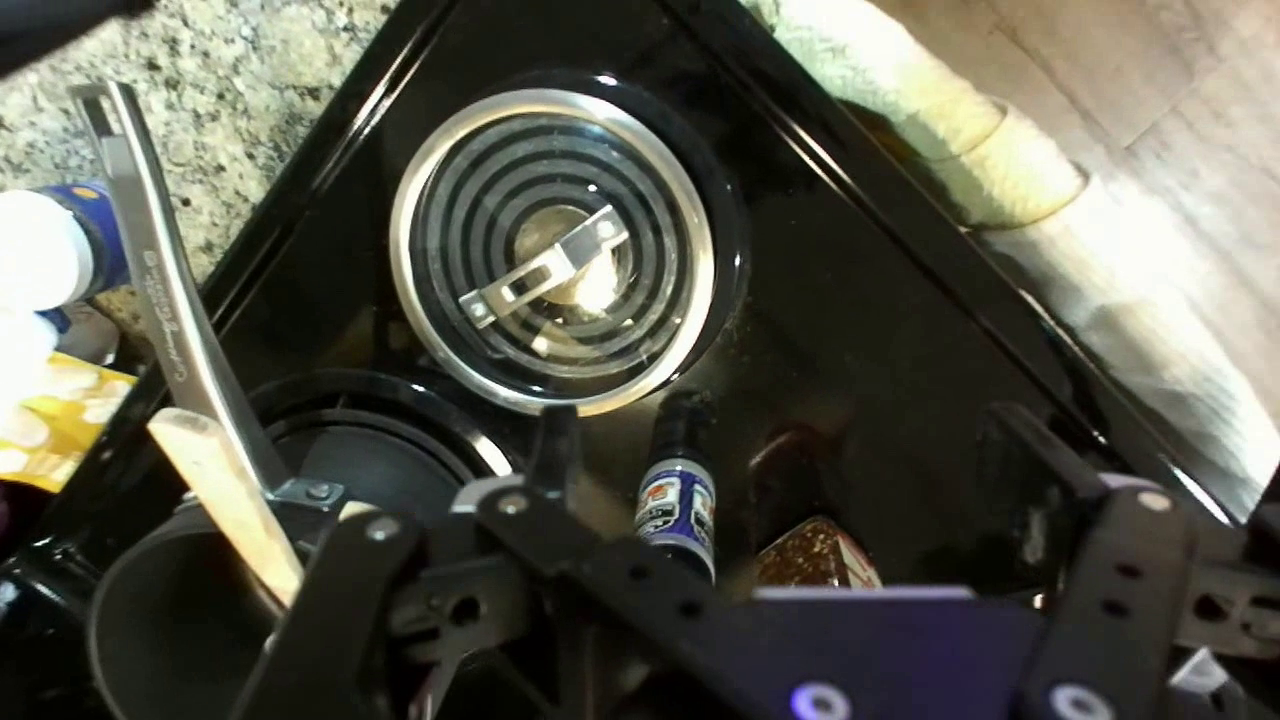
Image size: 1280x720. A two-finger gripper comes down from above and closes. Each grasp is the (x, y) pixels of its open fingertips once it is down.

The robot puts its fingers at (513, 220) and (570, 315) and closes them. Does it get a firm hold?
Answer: Yes

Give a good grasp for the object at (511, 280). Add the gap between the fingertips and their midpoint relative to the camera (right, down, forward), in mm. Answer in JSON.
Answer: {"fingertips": [[540, 225], [583, 288]], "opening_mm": 39, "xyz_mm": [-43, -54, 380]}

